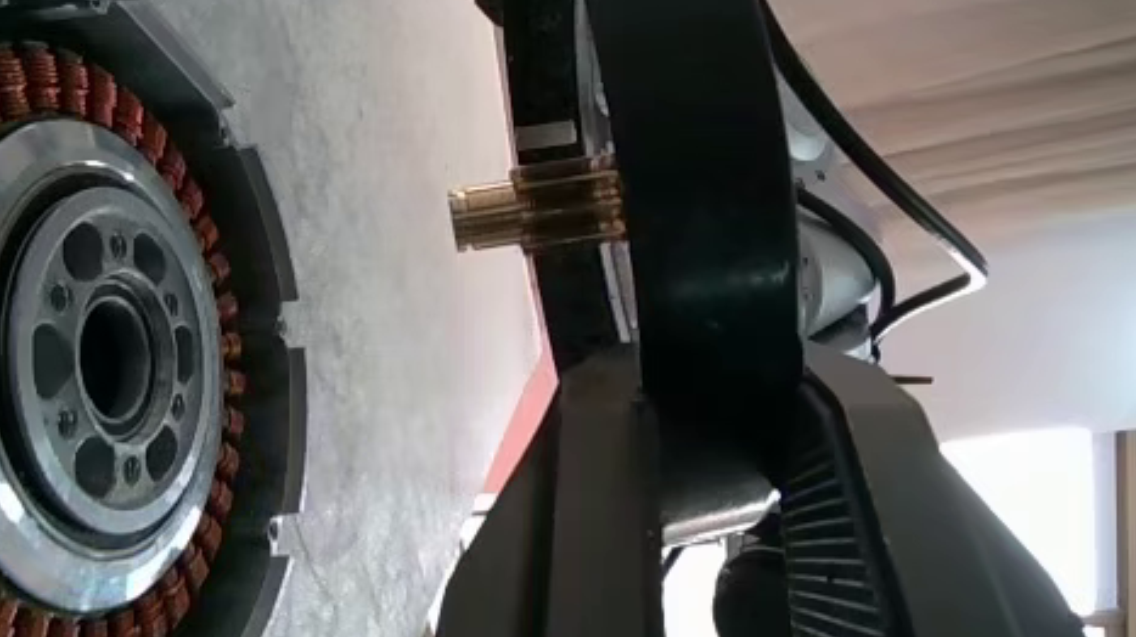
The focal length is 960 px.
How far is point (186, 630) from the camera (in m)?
0.14
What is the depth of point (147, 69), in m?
0.14
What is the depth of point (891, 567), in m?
0.06
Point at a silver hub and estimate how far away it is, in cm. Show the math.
Position in the image: (74, 368)
Endpoints: (71, 122), (71, 611)
Size in the image = 611 - 122 = 489 px
Physical size ≈ 6.0 cm
Distance from the camera = focal length × physical size / size in the image = 960 × 6.0 / 489 = 11.8 cm
